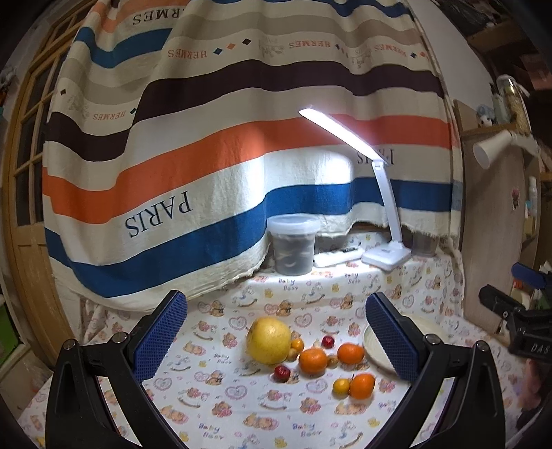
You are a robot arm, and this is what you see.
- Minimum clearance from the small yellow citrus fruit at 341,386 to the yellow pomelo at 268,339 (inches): 3.8
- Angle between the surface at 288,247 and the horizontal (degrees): 78
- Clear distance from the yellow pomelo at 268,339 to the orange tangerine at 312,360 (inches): 0.8
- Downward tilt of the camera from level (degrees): 9
